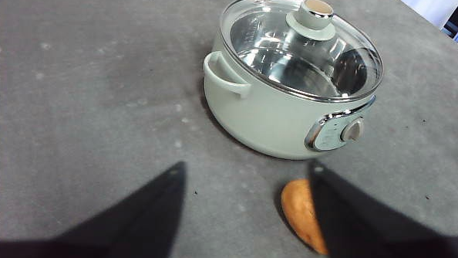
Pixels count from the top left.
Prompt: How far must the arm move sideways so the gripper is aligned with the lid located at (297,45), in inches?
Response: Right: 2.8 inches

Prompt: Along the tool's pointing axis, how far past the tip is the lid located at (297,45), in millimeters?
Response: 381 millimeters

